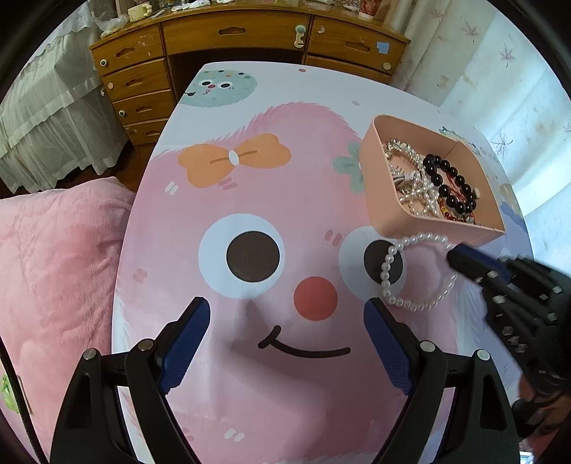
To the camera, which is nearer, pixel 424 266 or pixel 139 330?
pixel 139 330

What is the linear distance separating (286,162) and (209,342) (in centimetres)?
17.3

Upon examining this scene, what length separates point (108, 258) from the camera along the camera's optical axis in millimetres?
313

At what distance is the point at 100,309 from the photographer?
10.75 inches

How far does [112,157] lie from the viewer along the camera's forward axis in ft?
2.696

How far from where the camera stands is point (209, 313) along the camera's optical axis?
4.42 inches

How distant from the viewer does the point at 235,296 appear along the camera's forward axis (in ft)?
0.516

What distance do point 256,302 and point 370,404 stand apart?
130 mm

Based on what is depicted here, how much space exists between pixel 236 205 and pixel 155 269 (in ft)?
0.288

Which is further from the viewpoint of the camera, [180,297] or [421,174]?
[421,174]

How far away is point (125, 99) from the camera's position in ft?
1.974

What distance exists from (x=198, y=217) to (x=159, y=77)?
0.827 m

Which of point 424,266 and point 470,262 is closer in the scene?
point 470,262

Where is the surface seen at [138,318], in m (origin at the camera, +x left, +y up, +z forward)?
(0.117, -0.061, 0.141)

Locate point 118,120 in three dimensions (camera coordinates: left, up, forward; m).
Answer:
(0.845, 0.621, 0.746)

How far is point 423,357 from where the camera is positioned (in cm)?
6.2

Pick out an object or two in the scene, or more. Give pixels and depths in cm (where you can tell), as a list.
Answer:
- pink blanket (53, 268)
- bracelet (392, 264)
- pink box (378, 192): 17.8 cm

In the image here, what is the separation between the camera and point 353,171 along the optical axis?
0.691 feet
